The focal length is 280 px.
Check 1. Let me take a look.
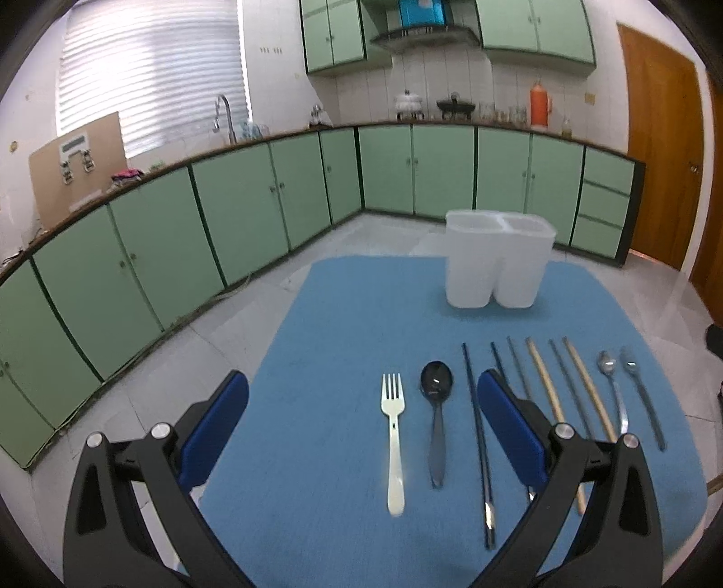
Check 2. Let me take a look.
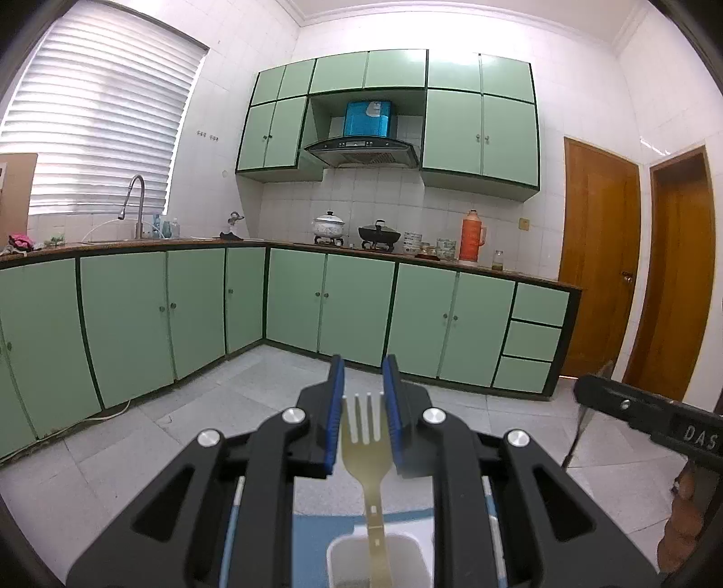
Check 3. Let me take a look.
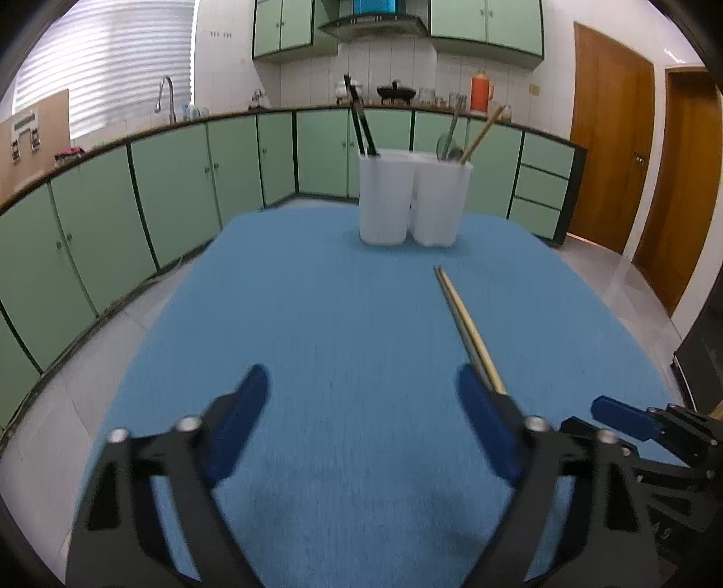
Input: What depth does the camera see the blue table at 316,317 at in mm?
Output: 253
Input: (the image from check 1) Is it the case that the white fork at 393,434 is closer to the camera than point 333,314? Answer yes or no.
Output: yes
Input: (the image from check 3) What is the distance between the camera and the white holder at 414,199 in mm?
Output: 349
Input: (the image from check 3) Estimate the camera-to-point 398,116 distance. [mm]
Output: 1562
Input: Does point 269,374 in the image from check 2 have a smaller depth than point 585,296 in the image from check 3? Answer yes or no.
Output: no
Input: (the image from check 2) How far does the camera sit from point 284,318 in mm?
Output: 1968
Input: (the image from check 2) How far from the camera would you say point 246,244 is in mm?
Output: 1693
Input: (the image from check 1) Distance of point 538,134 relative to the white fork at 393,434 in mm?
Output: 1822
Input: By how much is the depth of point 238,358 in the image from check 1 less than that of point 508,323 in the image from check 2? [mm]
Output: 447
